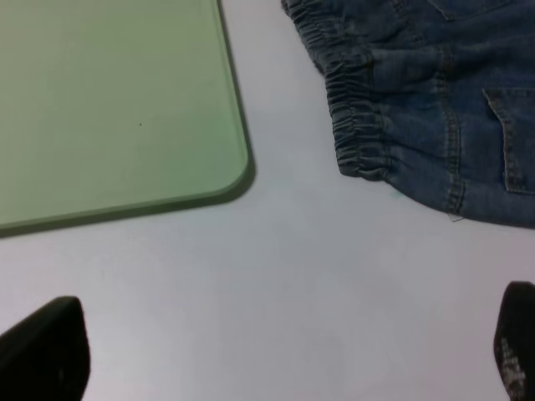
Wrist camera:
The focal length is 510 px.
Along the direction of approach, how far does the waistband at (355, 125) lie ahead of the tips, in inches?
I'd say 10.6 in.
Is the waistband at (355, 125) to your left, gripper-wise? Yes or no?
no
